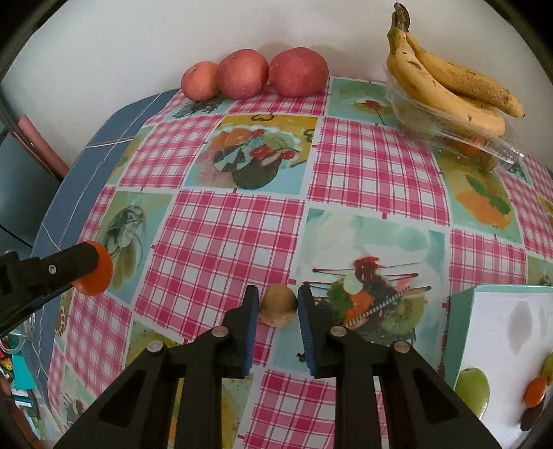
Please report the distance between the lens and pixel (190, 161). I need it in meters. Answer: The z-distance from the camera to pixel (190, 161) is 0.205 m.
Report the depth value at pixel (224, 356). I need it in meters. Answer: The distance from the camera to pixel (224, 356) is 0.065 m.
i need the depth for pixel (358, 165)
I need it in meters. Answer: The camera is separated from pixel (358, 165) by 0.168 m.
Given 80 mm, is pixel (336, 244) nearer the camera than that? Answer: No.
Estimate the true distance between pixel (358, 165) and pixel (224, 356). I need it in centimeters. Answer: The distance from pixel (358, 165) to pixel (224, 356) is 17.3 cm.
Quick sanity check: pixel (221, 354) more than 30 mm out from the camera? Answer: Yes.
